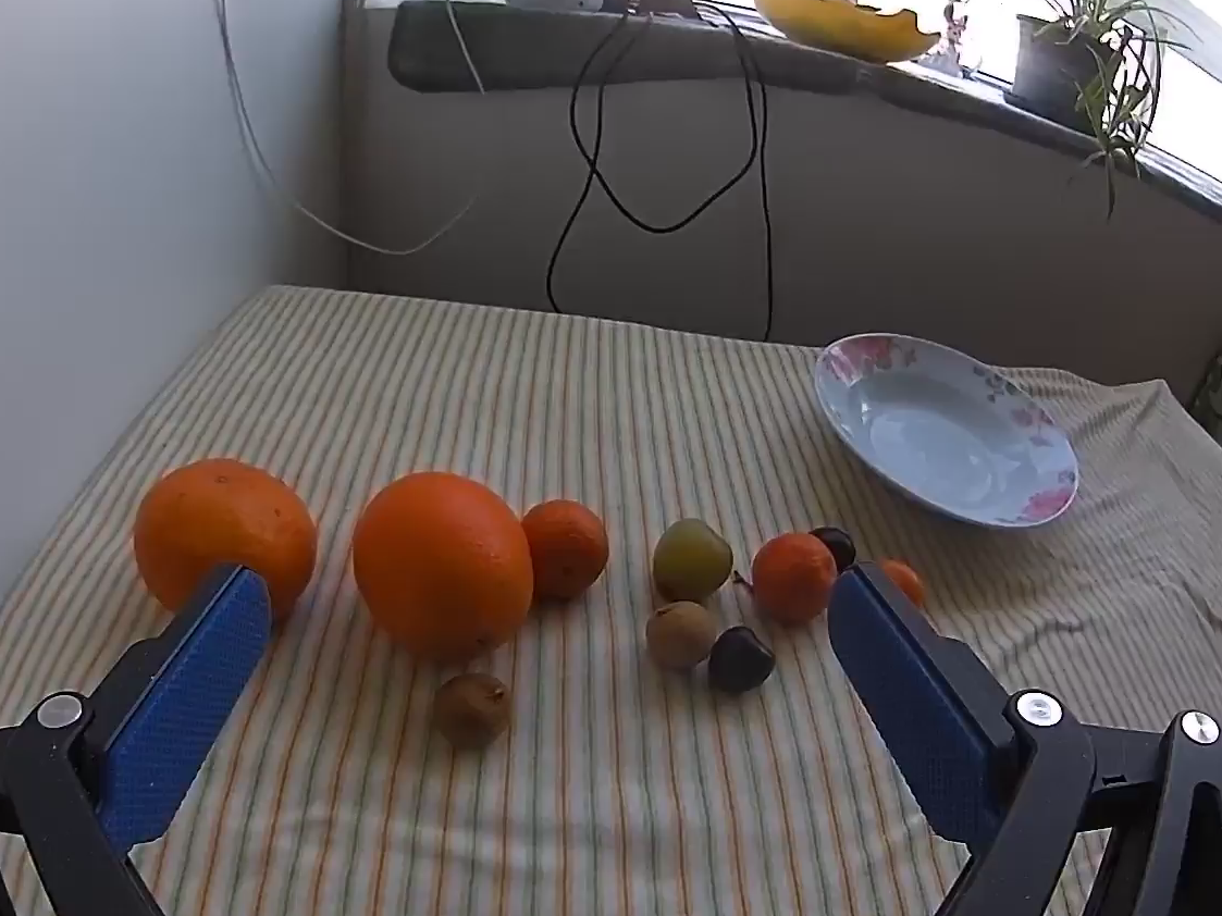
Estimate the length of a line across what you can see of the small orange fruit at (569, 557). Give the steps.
True span ≈ 4.1 cm
Edge pixels: (559, 499), (576, 597)
Span in the image = √((576 − 559)² + (597 − 499)²) = 99 px
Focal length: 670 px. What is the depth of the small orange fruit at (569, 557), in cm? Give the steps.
Depth = focal length × true span / span in the image = 670 × 4.1 / 99 = 27.7 cm
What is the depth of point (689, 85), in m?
0.541
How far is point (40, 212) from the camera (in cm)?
23.0
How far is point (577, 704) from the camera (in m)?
0.221
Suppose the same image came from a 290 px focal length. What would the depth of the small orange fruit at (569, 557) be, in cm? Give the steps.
Depth = focal length × true span / span in the image = 290 × 4.1 / 99 = 12.0 cm
